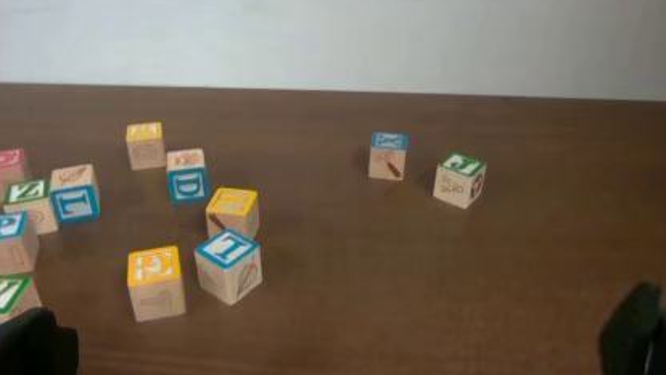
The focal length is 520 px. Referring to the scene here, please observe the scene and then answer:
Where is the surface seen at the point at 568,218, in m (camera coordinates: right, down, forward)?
(0.190, 0.024, 0.430)

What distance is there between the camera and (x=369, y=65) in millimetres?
618

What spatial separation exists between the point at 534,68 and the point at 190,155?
0.42m

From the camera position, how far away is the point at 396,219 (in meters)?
0.42

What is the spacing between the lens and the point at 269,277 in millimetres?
361

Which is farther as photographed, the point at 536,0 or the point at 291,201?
the point at 536,0

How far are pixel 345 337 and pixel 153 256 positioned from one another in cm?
12.8

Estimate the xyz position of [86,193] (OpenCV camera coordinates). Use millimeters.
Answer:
(-191, 5, 397)

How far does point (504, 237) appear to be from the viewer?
40.5 cm

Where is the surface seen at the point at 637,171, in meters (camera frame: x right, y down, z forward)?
(0.285, -0.016, 0.495)

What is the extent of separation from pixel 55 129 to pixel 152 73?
14.1 cm

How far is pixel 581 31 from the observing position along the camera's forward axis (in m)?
0.59

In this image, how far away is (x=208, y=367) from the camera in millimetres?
298

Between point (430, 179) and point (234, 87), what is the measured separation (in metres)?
0.29

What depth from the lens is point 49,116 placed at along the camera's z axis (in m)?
0.56

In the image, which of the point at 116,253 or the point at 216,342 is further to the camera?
the point at 116,253

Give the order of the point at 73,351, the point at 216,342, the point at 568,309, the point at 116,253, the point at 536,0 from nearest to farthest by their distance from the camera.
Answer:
the point at 73,351, the point at 216,342, the point at 568,309, the point at 116,253, the point at 536,0

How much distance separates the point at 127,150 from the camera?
0.50 meters

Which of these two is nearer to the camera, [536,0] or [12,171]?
[12,171]

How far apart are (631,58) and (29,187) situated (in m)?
0.64

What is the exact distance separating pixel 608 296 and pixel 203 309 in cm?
26.5

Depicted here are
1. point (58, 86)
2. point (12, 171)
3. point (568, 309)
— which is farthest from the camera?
point (58, 86)

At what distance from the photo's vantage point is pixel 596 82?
62.7 centimetres
